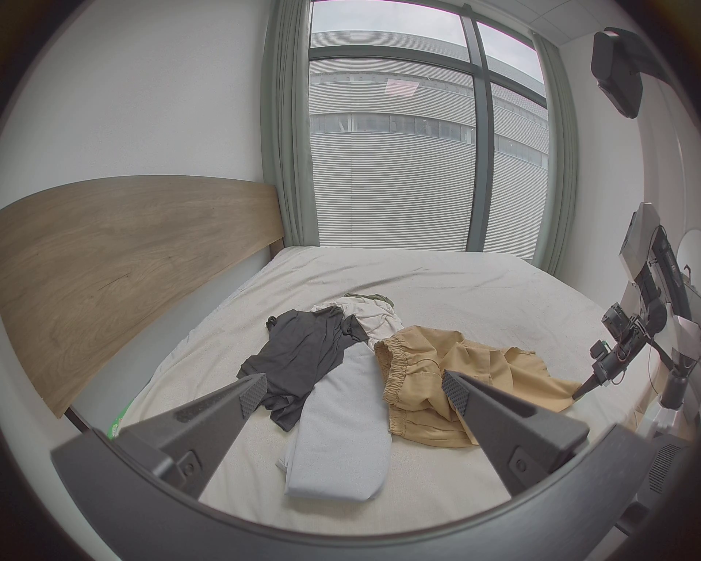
Guess how far the spot at (192, 277) is from the lens. (in inches) No need to be exact.
=> Roughly 21 inches from the viewpoint.
Guess how far the spot at (268, 430) is from the lens. (in inches) No need to be exact.
=> It's 10 inches away.
distance camera the spot at (269, 166)
(in inches) No need to be exact.
=> The depth is 46 inches.
